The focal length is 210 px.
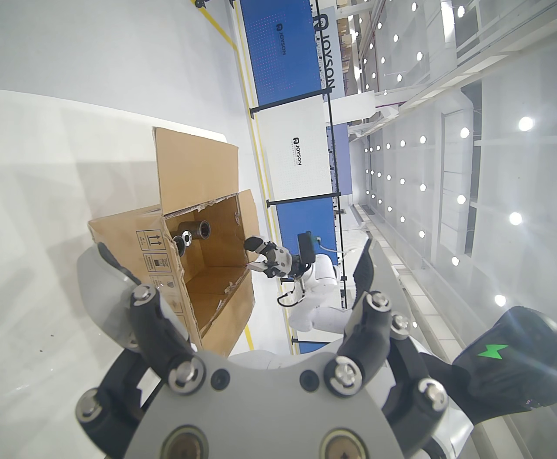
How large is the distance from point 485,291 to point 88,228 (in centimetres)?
556.9

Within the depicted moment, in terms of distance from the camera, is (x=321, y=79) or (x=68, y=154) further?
(x=321, y=79)

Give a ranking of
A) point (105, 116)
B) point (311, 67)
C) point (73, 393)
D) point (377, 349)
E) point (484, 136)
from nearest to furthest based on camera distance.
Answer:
point (377, 349) → point (73, 393) → point (105, 116) → point (311, 67) → point (484, 136)

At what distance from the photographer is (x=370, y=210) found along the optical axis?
23.280 ft

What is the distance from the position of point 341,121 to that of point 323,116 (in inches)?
81.64

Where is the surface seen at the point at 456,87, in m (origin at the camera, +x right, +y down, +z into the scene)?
(3.716, -2.843, 3.700)

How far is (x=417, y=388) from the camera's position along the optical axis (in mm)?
61

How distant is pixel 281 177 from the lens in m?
3.256

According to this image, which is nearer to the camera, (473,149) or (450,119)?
(473,149)

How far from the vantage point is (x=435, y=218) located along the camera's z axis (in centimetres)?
485.8

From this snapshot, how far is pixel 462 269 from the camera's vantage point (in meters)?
4.135

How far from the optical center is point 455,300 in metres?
4.210

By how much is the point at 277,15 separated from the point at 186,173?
3.645 meters

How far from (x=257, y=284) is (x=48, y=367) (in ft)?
8.819

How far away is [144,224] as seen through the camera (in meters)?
0.312

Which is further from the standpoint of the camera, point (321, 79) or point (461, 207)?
point (461, 207)

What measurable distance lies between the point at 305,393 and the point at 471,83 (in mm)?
6047

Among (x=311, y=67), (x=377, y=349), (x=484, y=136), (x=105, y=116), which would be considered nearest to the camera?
(x=377, y=349)

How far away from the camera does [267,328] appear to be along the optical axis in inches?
120.82

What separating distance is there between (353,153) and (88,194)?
762.9 centimetres

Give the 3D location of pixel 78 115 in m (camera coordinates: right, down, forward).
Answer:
(-0.324, -0.203, 0.334)

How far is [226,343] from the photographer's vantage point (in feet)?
1.500

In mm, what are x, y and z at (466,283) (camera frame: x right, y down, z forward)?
(4117, 1036, 4039)
